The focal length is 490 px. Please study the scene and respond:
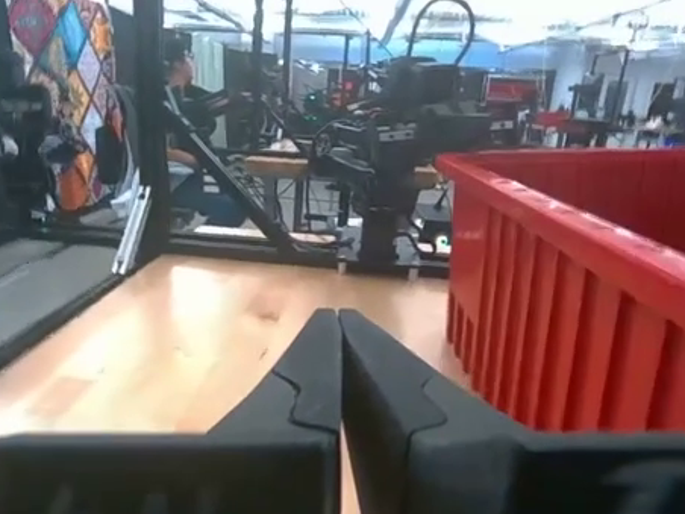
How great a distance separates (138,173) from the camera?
0.750 metres

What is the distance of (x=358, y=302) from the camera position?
0.660 m

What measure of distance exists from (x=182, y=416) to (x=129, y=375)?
0.287 feet

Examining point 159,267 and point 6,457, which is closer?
point 6,457

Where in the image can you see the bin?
[599, 288]

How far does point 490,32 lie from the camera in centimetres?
504.8

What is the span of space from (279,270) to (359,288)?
5.30 inches

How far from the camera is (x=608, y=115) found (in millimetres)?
5164

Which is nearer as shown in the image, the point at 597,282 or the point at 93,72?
the point at 597,282

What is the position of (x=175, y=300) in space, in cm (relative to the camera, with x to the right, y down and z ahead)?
(-21.6, 5.6, 61.4)

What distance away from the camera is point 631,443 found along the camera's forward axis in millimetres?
37

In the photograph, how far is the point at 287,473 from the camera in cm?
3.4

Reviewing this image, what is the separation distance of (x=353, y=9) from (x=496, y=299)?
4.036 metres

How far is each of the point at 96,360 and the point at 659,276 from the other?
1.516 feet

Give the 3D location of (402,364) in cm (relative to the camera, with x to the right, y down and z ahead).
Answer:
(0.9, 1.7, 7.7)

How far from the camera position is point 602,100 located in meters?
5.150

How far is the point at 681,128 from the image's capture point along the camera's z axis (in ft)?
16.773

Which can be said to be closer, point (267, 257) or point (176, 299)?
point (176, 299)
